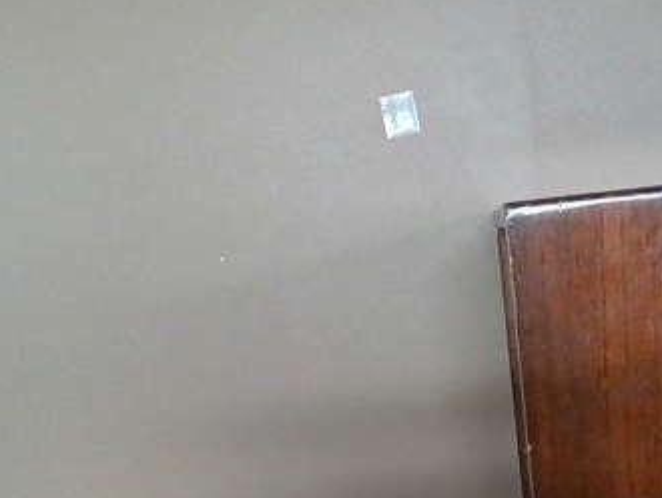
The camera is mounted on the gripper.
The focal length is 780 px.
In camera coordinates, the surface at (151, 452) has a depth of 595 millimetres.
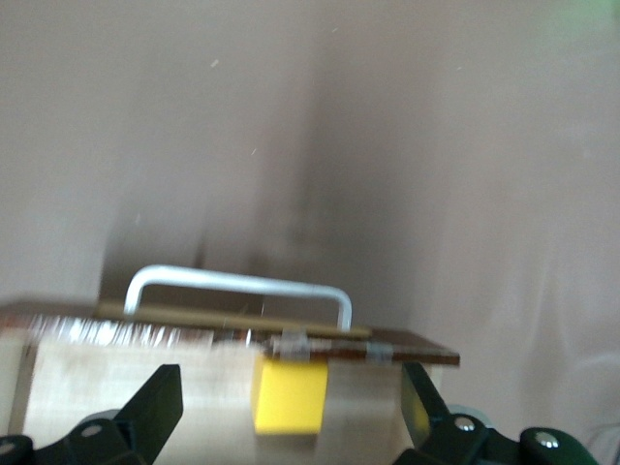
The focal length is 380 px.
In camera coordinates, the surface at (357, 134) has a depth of 455 millimetres.
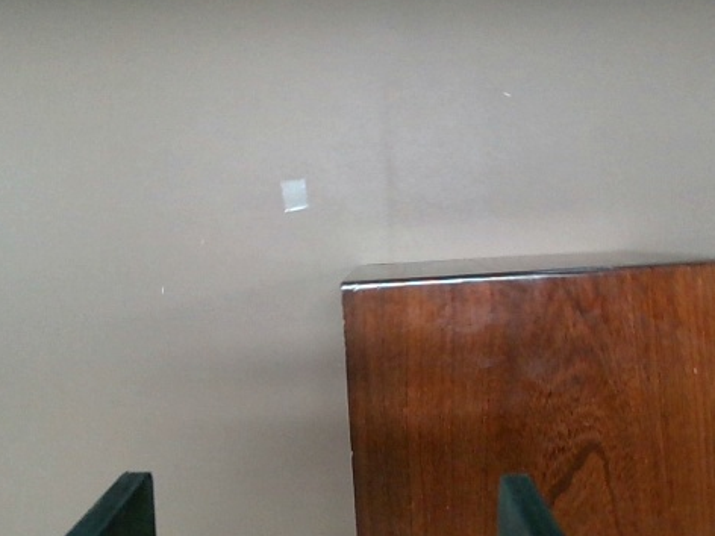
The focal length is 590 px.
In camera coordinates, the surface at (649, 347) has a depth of 371 millimetres.
